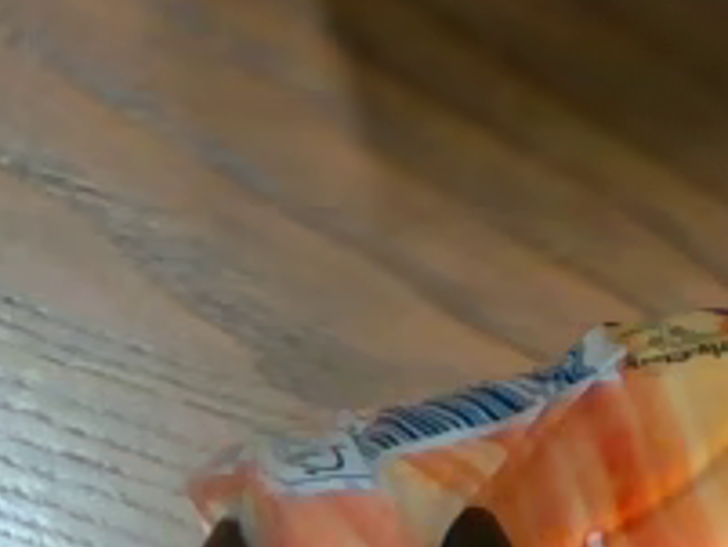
> Could you tell me how far apart the surface at [63, 498] and the surface at [671, 280] really are? No need to be exact.
About 4 inches.
> does the surface at [63, 498] sit further than 4.5 inches away from the lens
(yes/no)
Yes.
> Give the 3D distance separating the surface at [110, 153] and the surface at [143, 490]. No need to be exact.
About 2 inches.
> Which is at a greater distance from the camera, the surface at [143, 490] or the surface at [269, 519]?
The surface at [143, 490].
> Compute the norm of the vector from the surface at [469, 316] to the surface at [269, 519]. No need to be exact.
About 4 inches.
> From the camera, how far is the surface at [436, 280]? No need to be exact.
About 7 inches.
